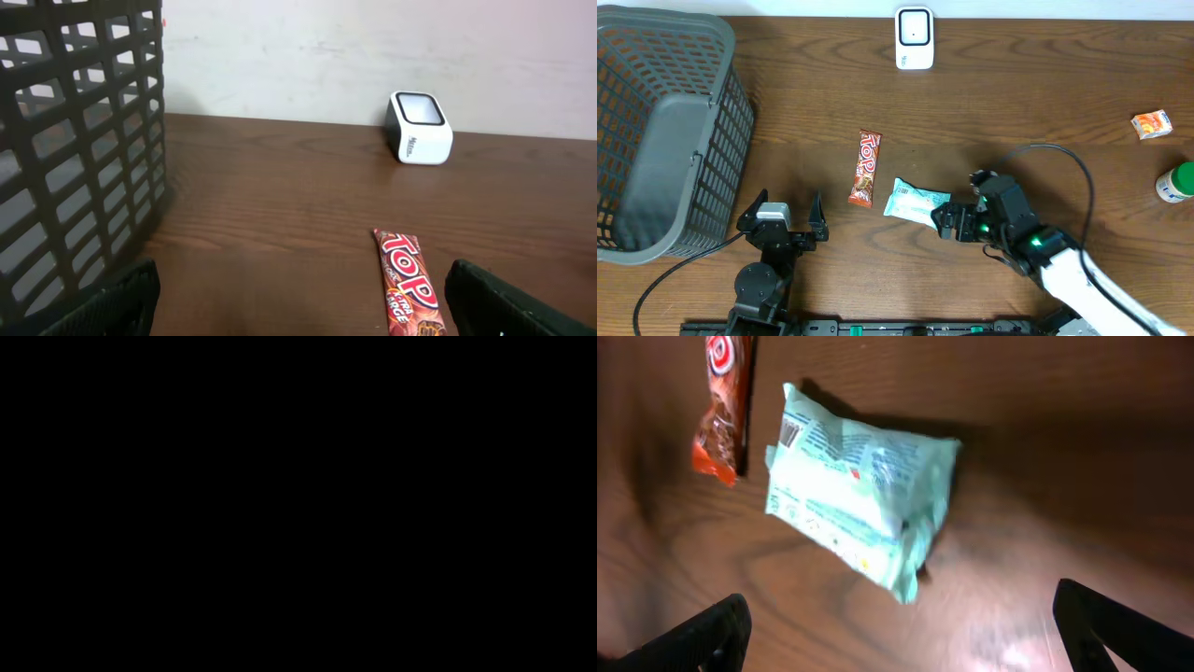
[INFO] proximity winner the candy bar @ (407, 286) vs the surface at (84, 146): surface at (84, 146)
[INFO] lens-to-surface at (279, 161) distance (inches): 18.9
[INFO] the surface at (529, 257) range from camera (inches): 13.5
[INFO] nearer item, the surface at (199, 34) vs the surface at (53, 315): surface at (53, 315)
